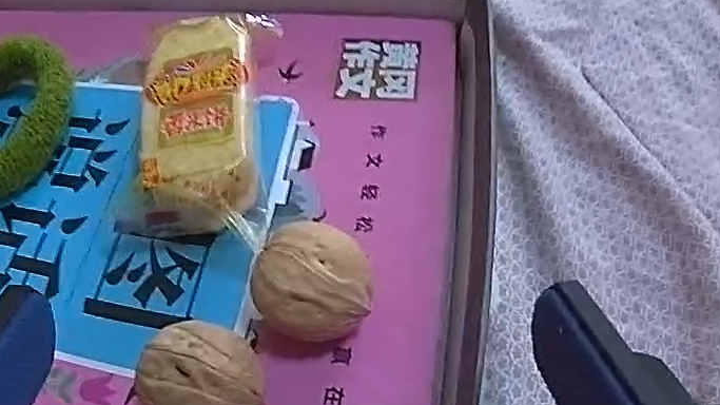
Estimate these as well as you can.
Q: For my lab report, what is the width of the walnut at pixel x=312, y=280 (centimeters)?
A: 3.2 cm
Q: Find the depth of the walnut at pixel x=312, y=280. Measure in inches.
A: 6.5 in
